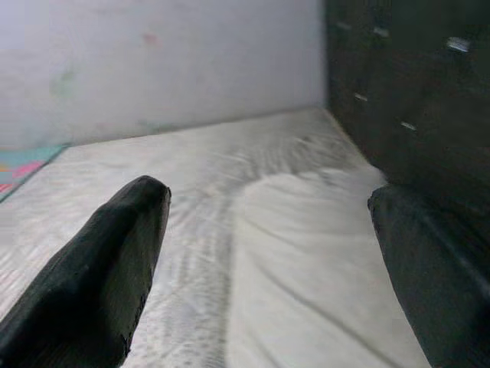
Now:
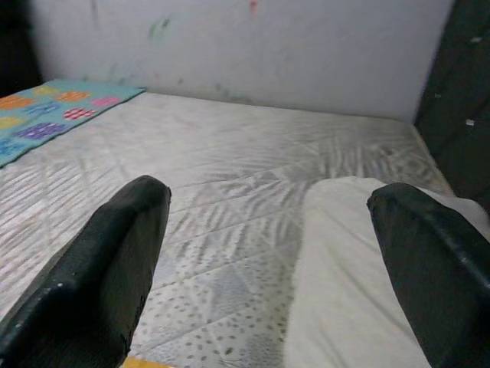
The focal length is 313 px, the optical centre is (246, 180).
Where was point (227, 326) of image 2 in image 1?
[181, 353]
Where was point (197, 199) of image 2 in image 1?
hidden
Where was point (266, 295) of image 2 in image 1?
[216, 312]
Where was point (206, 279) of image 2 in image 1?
[156, 315]
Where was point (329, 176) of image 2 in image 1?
[258, 179]
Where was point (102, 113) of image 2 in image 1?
[26, 182]
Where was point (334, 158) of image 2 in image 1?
[261, 160]
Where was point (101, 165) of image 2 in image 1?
[33, 236]
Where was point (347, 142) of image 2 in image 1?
[270, 142]
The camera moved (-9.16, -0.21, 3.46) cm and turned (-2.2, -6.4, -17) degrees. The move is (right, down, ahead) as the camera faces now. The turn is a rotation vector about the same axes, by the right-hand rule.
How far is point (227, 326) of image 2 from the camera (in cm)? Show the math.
Match in image 1: (181, 353)
Lens distortion: small
Corrected for the turn = (181, 353) rotated by (2.2, 6.4, 17) degrees = (174, 314)
Parallax in x = 174 - 227 = -53 px
Pixels from centre = 174 - 246 = -72 px
Depth = (focal length * move right - pixels from centre * move ahead) / parallax = (313 * (-9.16) - (-72) * 3.46) / (-53) = (-2867.08 - (-249.12)) / (-53) = -2617.96 / (-53) = 49.4 cm
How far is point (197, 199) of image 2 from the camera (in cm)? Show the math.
Match in image 1: hidden, so can't triangulate
Estimated depth ≈ 77.6 cm
